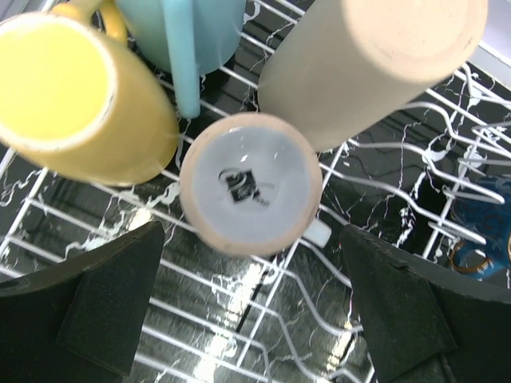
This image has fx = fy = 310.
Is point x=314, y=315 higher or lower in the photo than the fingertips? Lower.
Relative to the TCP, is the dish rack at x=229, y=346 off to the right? No.
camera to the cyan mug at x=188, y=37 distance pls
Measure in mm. 153
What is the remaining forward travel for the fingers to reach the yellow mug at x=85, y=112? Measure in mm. 23
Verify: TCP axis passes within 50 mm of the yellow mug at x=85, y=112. No.
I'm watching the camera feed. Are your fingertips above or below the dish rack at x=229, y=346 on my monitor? Above.
